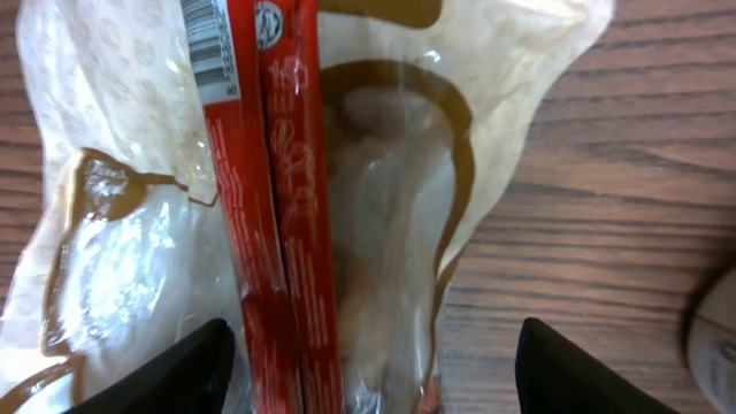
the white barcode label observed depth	77 mm
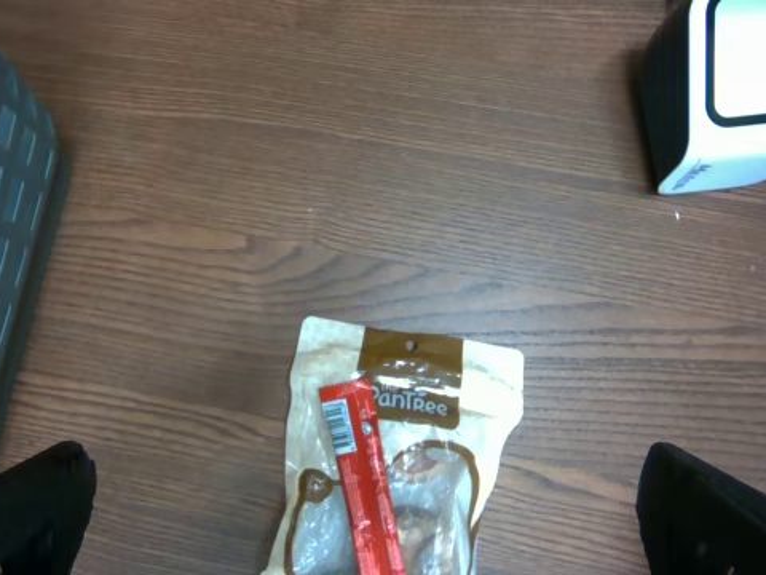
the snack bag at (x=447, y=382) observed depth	341 mm
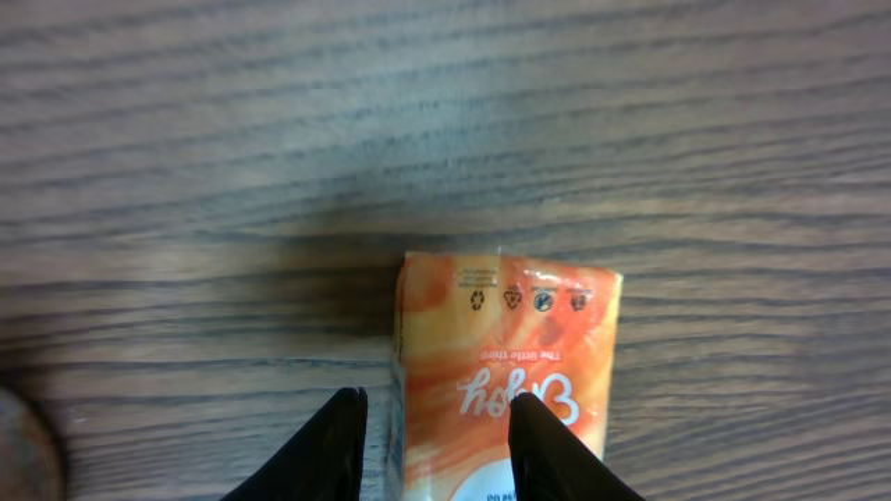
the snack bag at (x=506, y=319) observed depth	104 mm
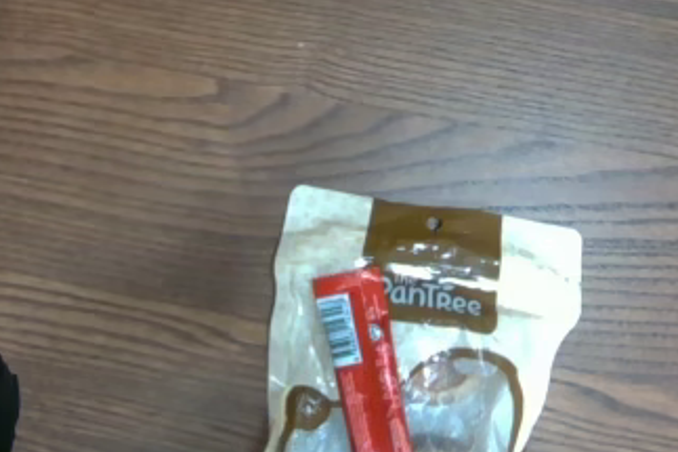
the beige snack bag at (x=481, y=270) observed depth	346 mm
